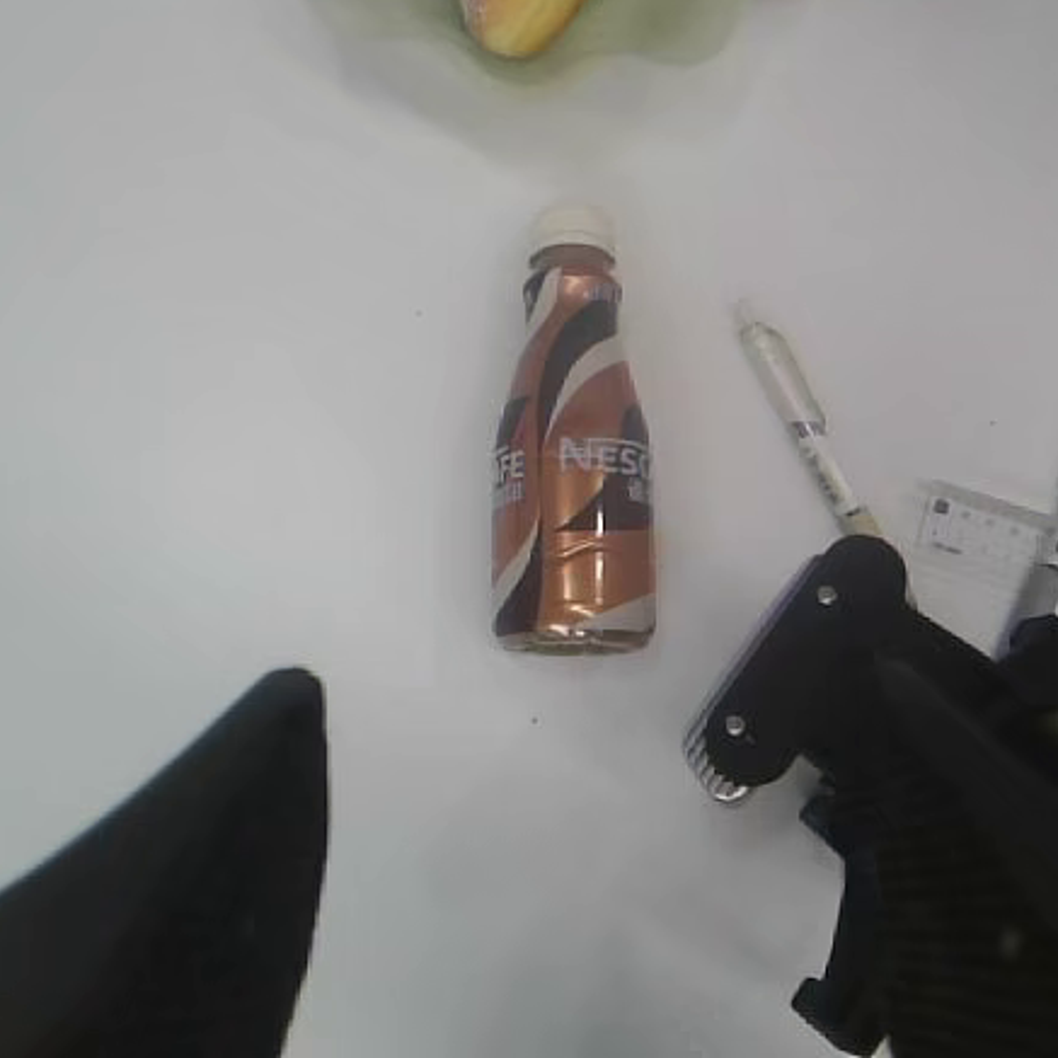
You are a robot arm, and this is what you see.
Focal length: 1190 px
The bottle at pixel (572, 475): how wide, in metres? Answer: About 0.05 m.
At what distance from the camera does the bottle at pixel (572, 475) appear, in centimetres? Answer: 40 cm from the camera.
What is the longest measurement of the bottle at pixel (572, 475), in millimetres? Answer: Around 165 mm long.
